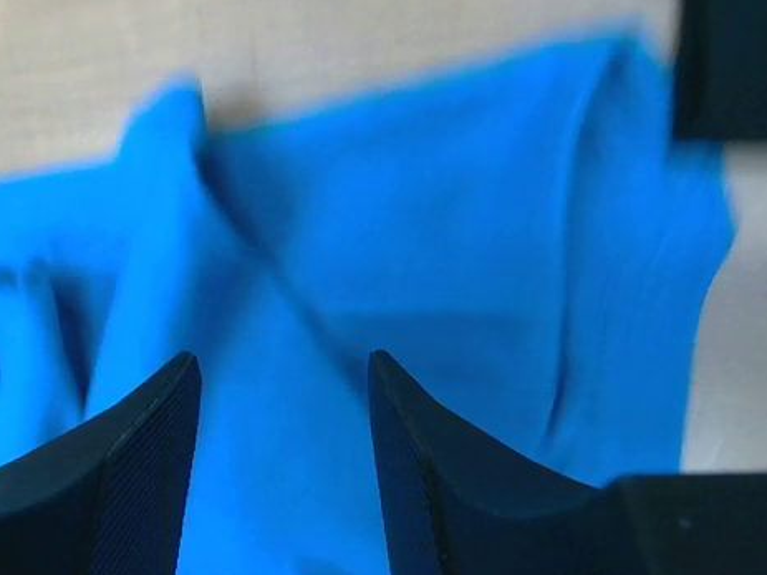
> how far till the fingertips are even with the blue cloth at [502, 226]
About 0.042 meters, forward only.
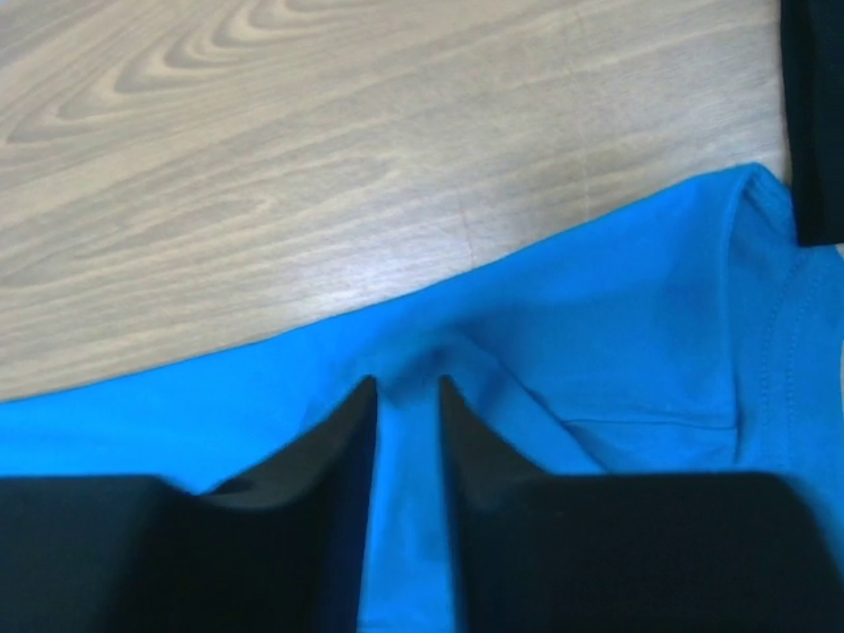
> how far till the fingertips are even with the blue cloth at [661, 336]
About 0.031 meters, forward only.
